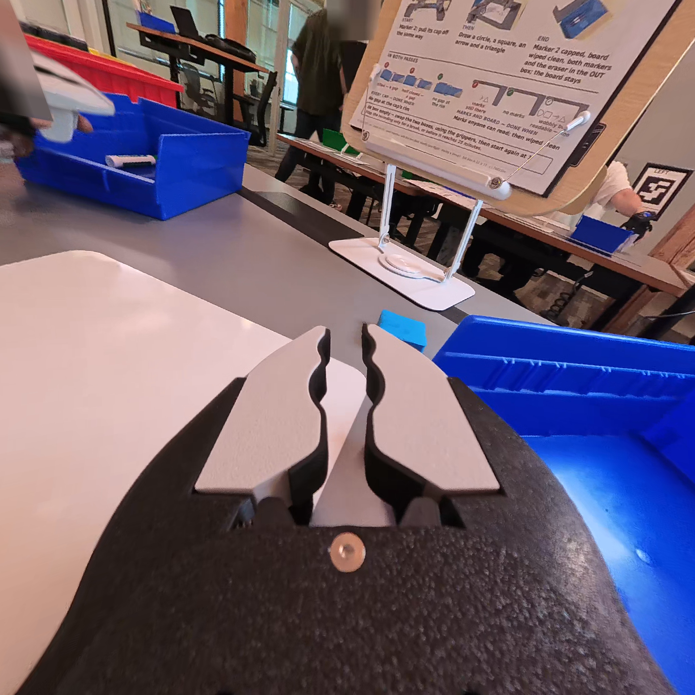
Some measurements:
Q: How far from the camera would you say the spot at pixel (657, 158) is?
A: Its depth is about 133.8 in.
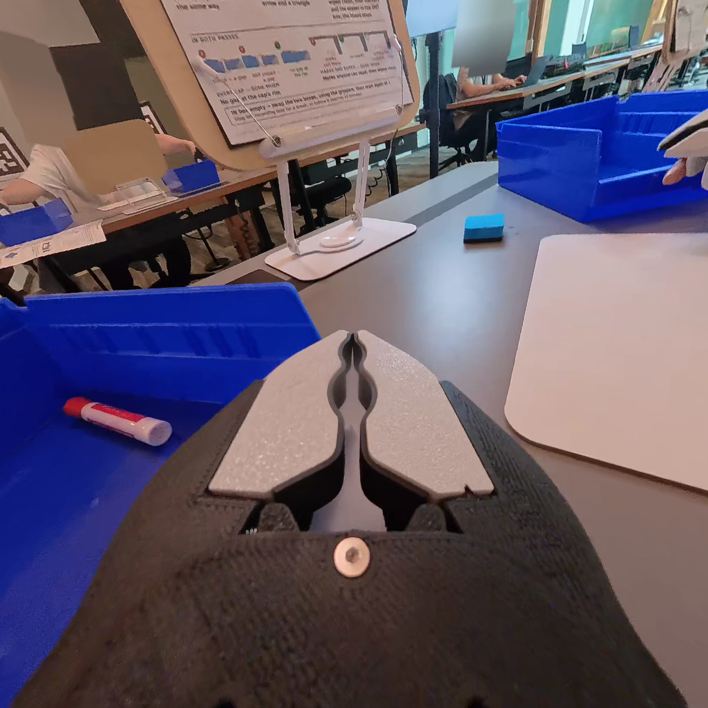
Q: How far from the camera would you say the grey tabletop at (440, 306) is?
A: Its depth is about 12.0 in.
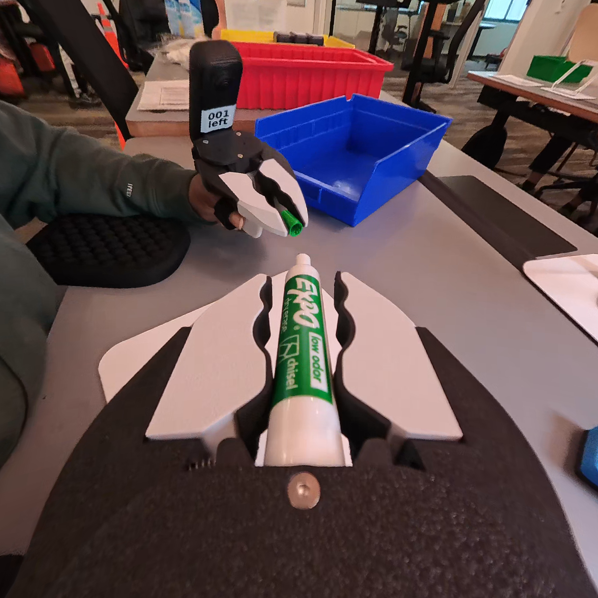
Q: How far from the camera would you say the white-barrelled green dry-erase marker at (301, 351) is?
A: Its depth is about 3.2 in.
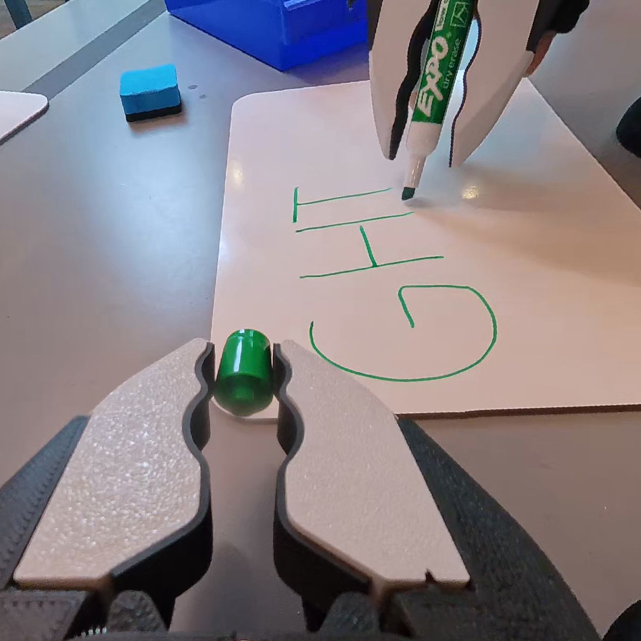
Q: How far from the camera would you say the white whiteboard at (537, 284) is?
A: Its depth is about 9.3 in.
